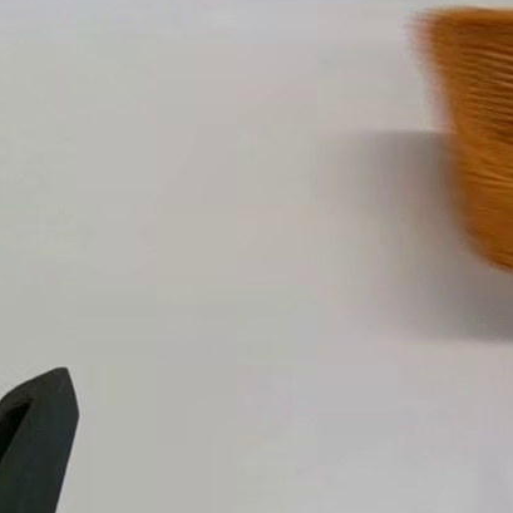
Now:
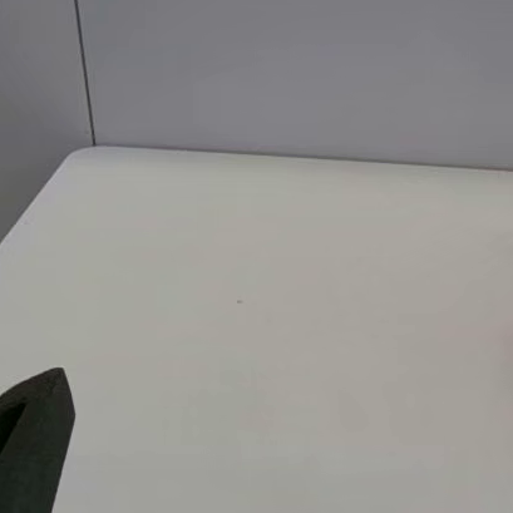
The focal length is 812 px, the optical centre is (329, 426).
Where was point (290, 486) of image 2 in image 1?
[119, 304]
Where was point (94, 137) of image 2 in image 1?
out of view
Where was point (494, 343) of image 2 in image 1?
[301, 156]
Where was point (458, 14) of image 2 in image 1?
out of view
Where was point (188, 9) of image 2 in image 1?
out of view
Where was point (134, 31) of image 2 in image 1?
out of view
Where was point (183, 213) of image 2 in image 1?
out of view
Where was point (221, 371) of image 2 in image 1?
[44, 200]
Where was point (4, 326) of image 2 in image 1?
out of view
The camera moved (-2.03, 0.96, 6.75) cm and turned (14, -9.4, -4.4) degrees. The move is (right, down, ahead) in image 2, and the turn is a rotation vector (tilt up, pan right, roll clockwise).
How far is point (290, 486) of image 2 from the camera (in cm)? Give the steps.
Same point in image 1: (119, 304)
Lens distortion: small
Without the rotation = (119, 304) rotated by (-14, 9.4, 4.4) degrees = (260, 494)
Disparity in x = 260 − 290 = -30 px
Pixels from centre = 260 − 329 = -69 px
Depth = (focal length × move right − pixels from centre × move ahead) / disparity = (812 × (-2.03) − (-69) × 6.75) / (-30) = (-1648.36 − (-465.75)) / (-30) = -1182.61 / (-30) = 39.4 cm
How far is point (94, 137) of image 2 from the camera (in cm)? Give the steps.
Same point in image 1: out of view, so can't triangulate
Depth ≈ 71.2 cm
